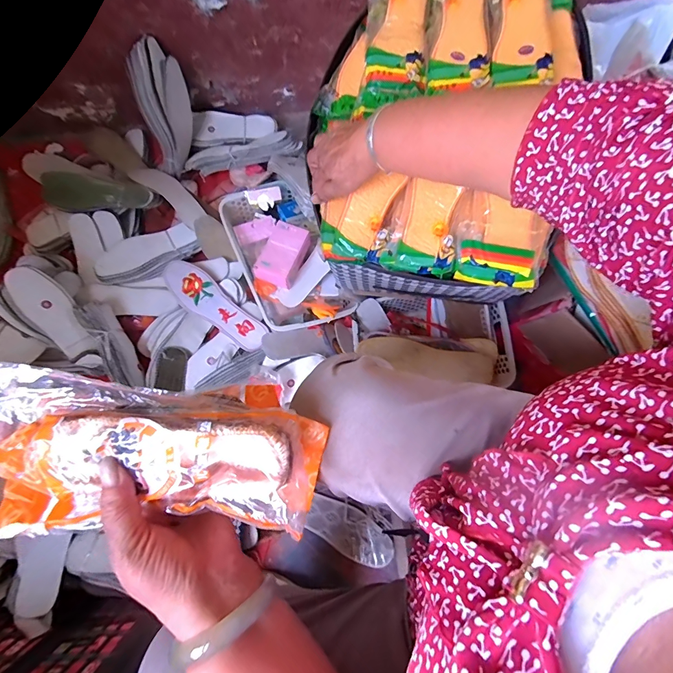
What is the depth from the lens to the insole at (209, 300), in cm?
73.2
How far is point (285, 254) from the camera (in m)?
0.647
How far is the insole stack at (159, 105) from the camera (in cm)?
72.6
